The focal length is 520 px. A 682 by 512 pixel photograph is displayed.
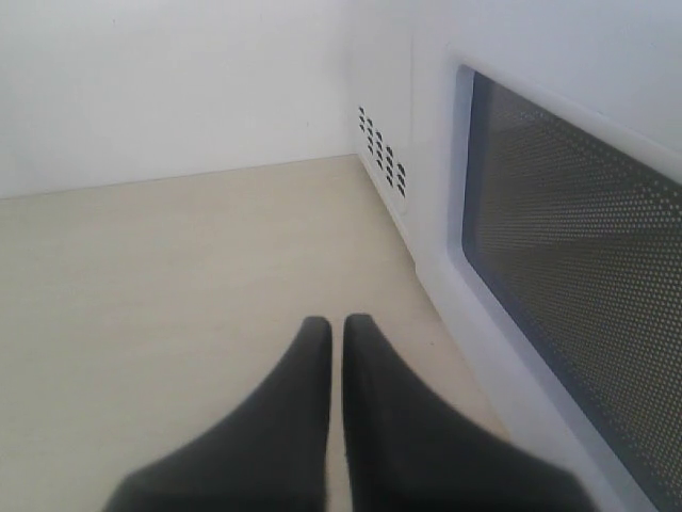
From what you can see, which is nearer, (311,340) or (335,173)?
(311,340)

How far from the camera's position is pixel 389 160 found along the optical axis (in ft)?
1.66

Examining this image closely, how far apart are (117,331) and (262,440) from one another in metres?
0.41

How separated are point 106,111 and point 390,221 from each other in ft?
1.15

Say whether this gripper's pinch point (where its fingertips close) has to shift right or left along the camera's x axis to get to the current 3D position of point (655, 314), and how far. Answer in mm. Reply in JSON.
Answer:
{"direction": "right", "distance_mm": 114}

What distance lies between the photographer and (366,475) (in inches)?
2.79

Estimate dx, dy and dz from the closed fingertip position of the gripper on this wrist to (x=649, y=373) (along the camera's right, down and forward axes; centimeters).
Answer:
(11.7, 2.2, 8.3)

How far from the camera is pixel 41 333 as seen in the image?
433 millimetres

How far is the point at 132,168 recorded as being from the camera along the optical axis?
651mm

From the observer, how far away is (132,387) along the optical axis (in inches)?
14.78

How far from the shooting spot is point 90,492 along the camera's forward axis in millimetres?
309

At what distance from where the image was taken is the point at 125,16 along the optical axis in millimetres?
552

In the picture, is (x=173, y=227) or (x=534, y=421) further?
(x=173, y=227)

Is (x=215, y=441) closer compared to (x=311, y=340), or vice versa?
(x=215, y=441)

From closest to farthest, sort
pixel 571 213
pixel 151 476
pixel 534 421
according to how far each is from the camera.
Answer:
pixel 151 476 < pixel 571 213 < pixel 534 421

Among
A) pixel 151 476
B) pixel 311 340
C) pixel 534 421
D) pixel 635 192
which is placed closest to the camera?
pixel 151 476

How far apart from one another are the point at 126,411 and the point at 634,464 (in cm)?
30.1

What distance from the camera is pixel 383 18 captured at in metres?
0.45

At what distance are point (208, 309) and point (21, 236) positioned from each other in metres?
0.27

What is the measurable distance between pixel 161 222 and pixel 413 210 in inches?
11.48

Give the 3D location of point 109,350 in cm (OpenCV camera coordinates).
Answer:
(-17.8, 9.1, 41.0)

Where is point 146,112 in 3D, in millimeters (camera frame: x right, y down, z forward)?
(-223, -139, 613)

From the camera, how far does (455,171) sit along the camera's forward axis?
0.35 meters

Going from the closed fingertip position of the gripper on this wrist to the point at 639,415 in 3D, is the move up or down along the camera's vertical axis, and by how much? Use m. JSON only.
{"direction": "down", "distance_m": 0.041}

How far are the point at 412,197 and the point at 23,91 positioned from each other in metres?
0.45

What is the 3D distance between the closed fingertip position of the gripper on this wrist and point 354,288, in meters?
0.34

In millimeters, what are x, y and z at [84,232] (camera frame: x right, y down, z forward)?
(-275, -1, 572)
